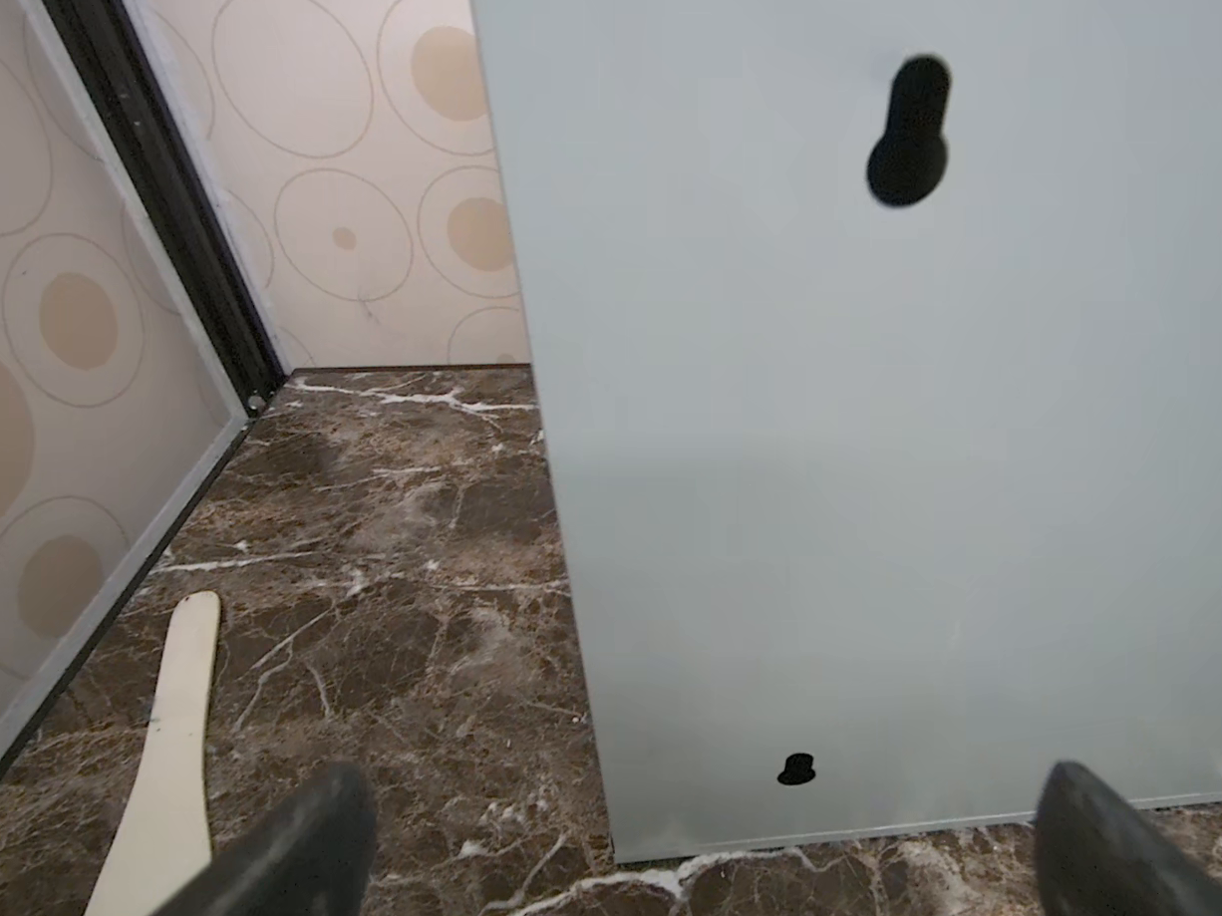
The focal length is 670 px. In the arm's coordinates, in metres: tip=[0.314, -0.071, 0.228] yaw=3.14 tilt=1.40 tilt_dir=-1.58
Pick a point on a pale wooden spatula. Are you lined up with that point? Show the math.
Pale wooden spatula: at (166, 756)
Spot straight below the gripper: below the picture
Offset right in the picture ≈ -0.250 m
Offset up in the picture ≈ 0.126 m
Picture right, in the arm's axes = (cos(yaw), sin(yaw)) = (cos(3.14), sin(3.14)) = (-1.000, 0.002)
Picture up, in the arm's axes = (-sin(yaw), cos(yaw)) = (-0.002, -1.000)
Move = offset right × picture right + offset up × picture up = -0.250 × (-1.000, 0.002) + 0.126 × (-0.002, -1.000) = (0.250, -0.127) m
Target = tip + move = (0.314, -0.071) + (0.250, -0.127) = (0.564, -0.198) m
Length of the move = √(0.250² + (-0.127)²) = 0.280 m
Lined up (within 0.02 m)? 0.280 ≥ 0.02, so no
